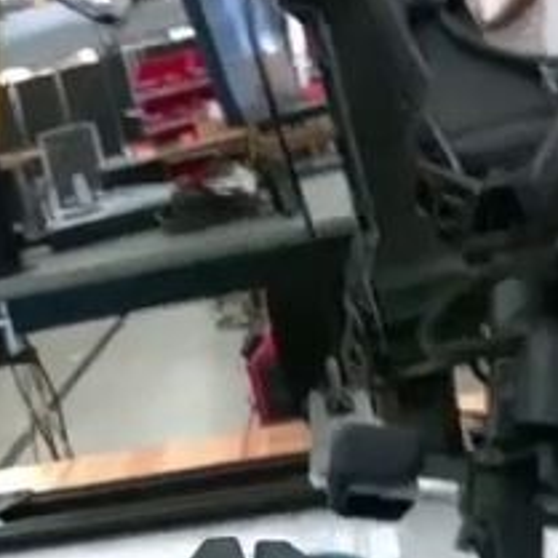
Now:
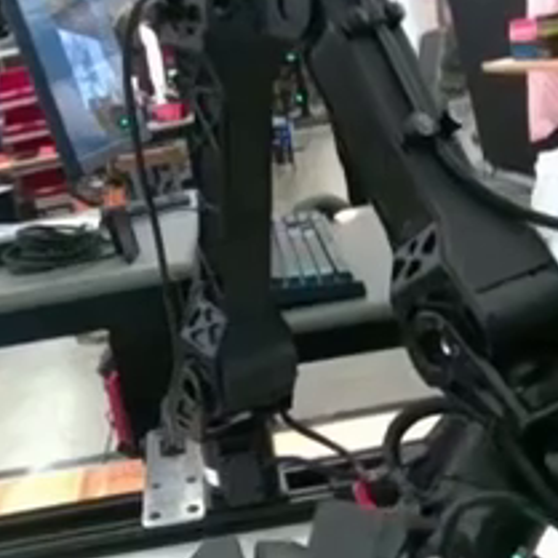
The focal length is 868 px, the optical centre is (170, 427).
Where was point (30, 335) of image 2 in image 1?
[184, 292]
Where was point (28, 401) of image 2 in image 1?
[170, 385]
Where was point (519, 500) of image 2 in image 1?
moved
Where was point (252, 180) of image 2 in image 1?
moved
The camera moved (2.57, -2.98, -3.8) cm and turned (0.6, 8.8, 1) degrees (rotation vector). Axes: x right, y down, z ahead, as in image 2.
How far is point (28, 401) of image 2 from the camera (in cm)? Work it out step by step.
Same point in image 1: (170, 385)
Lens distortion: small
With the camera's turn undone = (170, 385) rotated by (-0.6, -8.8, -1) degrees = (35, 395)
Parallax in x = 35 - 28 = 7 px, too small to triangulate
Depth by eye ≈ 359.4 cm
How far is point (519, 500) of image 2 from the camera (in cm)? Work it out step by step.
Same point in image 1: it moved, so can't triangulate
Depth by eye ≈ 36.8 cm
